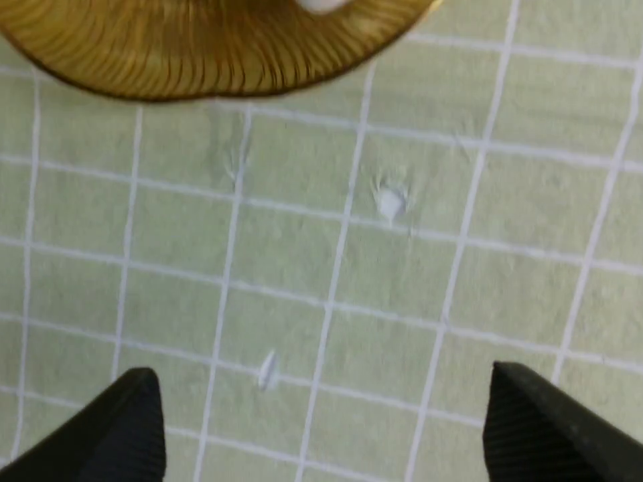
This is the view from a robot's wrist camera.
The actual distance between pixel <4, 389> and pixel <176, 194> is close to 14.0 centimetres.
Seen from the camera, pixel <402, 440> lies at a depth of 27.5 centimetres.
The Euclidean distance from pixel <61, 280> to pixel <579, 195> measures 23.3 centimetres.
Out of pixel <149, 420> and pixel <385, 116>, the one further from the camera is pixel <385, 116>.
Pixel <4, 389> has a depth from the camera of 30.4 centimetres.
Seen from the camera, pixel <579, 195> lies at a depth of 24.4 centimetres.
